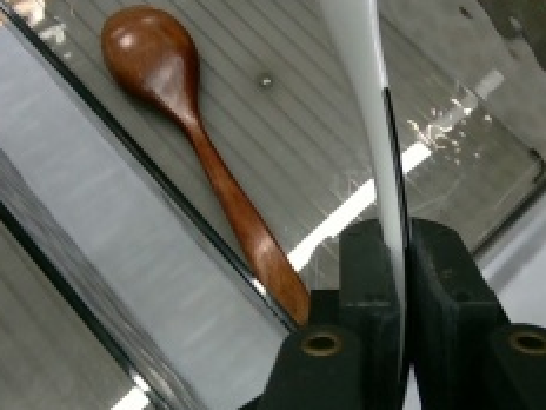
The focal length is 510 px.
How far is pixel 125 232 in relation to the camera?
235mm

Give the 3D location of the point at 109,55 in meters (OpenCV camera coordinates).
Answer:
(-0.076, -0.070, 0.258)

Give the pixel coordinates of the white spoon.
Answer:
[361, 74]

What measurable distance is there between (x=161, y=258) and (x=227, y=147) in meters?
0.059

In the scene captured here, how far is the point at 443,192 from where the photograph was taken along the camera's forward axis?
0.762ft

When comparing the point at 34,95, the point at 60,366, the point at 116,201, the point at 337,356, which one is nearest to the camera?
the point at 337,356

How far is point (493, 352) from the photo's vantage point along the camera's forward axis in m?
0.065

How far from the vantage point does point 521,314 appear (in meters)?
0.211

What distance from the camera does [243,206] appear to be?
0.228 metres

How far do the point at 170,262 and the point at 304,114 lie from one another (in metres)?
0.094

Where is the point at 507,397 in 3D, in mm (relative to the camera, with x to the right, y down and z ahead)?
(29, 24, 59)

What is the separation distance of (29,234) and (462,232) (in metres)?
0.169

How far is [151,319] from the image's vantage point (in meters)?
0.220

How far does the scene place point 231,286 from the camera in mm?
224

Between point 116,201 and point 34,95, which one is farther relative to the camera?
point 34,95

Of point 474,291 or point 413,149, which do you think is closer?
point 474,291

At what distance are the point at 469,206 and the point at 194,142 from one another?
0.131m

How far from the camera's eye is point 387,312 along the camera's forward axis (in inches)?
2.96

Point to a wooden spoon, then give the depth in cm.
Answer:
(189, 121), 24.7 cm
